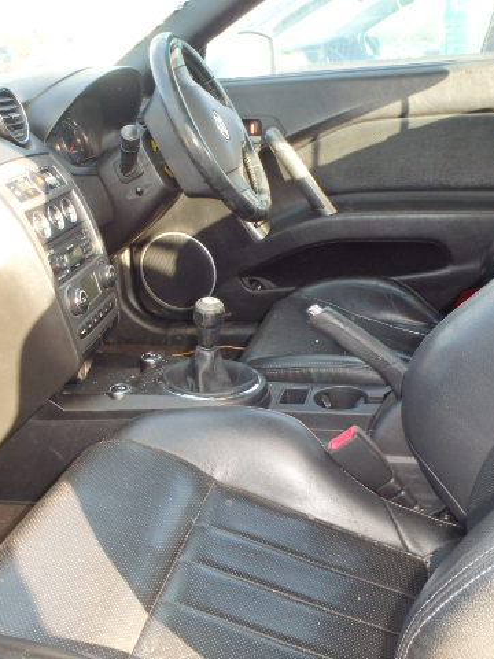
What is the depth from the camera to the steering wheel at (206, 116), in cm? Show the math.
Opposite edges: (156, 35), (253, 223)
Physical size across the line of sight ≈ 39.4 cm
Apparent size = √((253 − 156)² + (223 − 35)²) = 212 px
Focal length ≈ 710 px
Distance from the camera = focal length × physical size / apparent size = 710 × 39.4 / 212 = 132.0 cm
